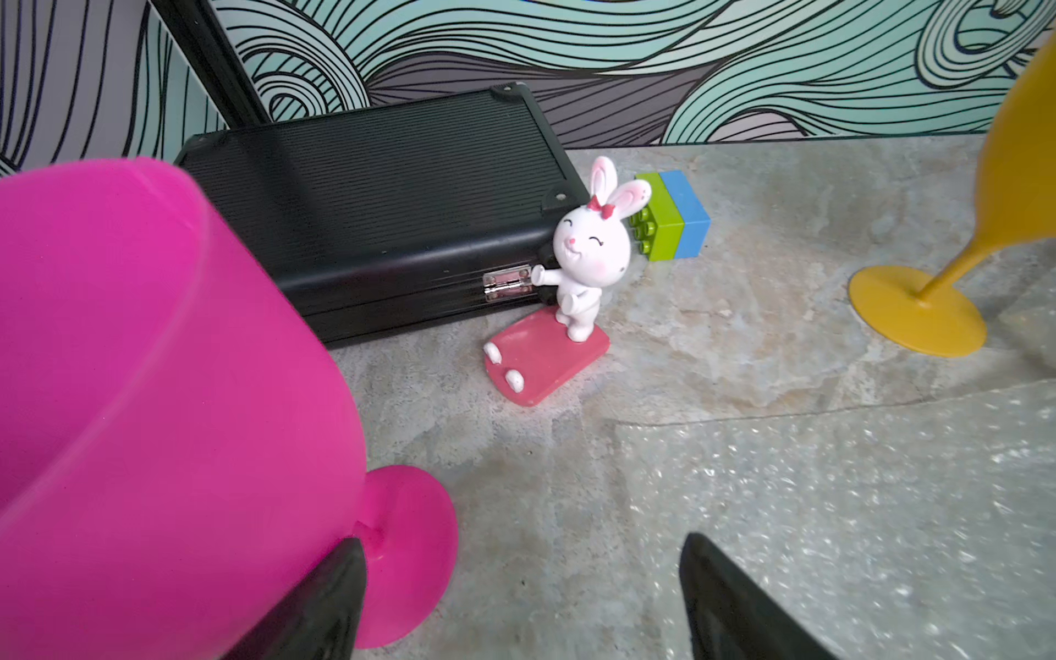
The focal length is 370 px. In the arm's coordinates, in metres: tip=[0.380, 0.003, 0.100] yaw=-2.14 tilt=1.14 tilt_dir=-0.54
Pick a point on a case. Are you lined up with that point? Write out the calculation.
Case: at (372, 199)
Going straight down, the gripper lands at: (534, 588)
Gap right in the image ≈ -0.101 m
Gap up in the image ≈ 0.200 m
Image right, in the arm's axes = (cos(yaw), sin(yaw)) = (cos(-2.14), sin(-2.14)) = (-0.539, -0.842)
Image up, in the arm's axes = (-sin(yaw), cos(yaw)) = (0.842, -0.539)
Move = gap right × image right + gap up × image up = -0.101 × (-0.539, -0.842) + 0.200 × (0.842, -0.539) = (0.223, -0.023) m
New position = tip + move = (0.380, 0.003) + (0.223, -0.023) = (0.603, -0.020) m
Length of the move = √(0.223² + (-0.023)²) = 0.224 m
Lined up (within 0.02 m)? 0.224 ≥ 0.02, so no
